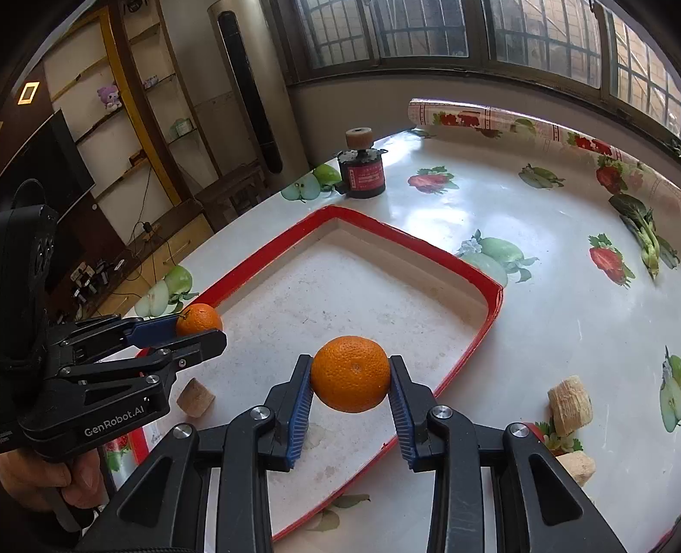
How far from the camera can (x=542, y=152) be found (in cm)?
33.9

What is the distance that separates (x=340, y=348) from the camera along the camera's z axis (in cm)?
10.5

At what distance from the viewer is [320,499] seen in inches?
4.74

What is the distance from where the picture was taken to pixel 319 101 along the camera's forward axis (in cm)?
158.4

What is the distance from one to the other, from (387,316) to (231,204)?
5.301ft

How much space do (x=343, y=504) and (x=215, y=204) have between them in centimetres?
150.9

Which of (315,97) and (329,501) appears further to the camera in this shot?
(315,97)

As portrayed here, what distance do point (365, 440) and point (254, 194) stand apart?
175.0 cm

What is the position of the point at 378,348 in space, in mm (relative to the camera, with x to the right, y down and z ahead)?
(16, 30, 107)

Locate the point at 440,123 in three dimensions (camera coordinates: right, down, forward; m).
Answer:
(0.179, -0.282, 0.400)

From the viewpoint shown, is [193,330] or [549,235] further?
[549,235]

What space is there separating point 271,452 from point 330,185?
0.363 metres

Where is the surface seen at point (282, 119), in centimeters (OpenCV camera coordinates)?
(-41.1, -111.5, 160.6)

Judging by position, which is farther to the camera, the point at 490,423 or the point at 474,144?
the point at 474,144

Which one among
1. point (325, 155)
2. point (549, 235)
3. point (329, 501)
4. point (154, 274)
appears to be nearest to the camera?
point (329, 501)

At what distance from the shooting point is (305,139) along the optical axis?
194.6cm

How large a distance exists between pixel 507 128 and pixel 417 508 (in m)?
0.502

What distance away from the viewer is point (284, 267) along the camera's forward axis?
0.897 ft

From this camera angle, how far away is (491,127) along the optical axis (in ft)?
1.129

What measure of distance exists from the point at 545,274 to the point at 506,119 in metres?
0.301

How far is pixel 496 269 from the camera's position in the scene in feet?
0.713

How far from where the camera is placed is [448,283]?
211 millimetres

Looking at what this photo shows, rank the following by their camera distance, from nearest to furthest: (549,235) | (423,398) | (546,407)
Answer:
(423,398)
(546,407)
(549,235)
